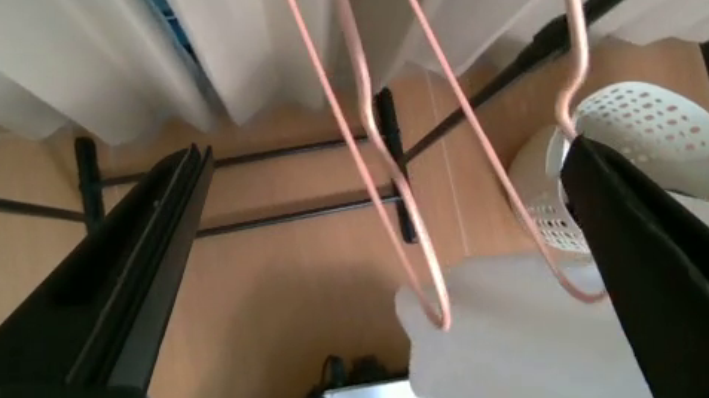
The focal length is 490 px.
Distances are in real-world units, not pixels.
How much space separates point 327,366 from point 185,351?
396 millimetres

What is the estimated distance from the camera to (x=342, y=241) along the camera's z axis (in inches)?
48.56

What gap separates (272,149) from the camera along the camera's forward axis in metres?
1.242

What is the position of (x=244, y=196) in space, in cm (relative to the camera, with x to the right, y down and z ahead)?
(-27.6, -0.7, 121.8)

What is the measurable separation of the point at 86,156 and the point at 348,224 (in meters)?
0.661

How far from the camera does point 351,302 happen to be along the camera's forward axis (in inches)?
47.89

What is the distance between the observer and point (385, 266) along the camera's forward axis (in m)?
1.238

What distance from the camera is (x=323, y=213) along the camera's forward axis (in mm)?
1225

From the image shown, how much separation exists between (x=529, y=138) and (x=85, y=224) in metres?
1.145

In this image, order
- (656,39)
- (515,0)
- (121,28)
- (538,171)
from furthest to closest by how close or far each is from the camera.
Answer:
(656,39) → (538,171) → (515,0) → (121,28)

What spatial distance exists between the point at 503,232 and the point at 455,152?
243 millimetres

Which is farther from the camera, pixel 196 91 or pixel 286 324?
pixel 286 324

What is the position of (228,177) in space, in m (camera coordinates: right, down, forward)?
(-0.318, -0.056, 1.220)

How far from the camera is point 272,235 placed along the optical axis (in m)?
1.217

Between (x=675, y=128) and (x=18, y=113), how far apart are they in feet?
4.705

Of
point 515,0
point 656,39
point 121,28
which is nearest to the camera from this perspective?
point 121,28

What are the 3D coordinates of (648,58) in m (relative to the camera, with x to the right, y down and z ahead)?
(0.856, -0.410, 1.396)

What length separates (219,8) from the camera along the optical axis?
26.68 inches

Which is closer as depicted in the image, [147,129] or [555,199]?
[555,199]

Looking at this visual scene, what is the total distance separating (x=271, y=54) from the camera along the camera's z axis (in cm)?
98.8

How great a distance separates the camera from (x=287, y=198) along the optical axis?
4.034 feet

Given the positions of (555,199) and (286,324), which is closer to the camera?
(555,199)

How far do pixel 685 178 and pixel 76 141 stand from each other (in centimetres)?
144.9
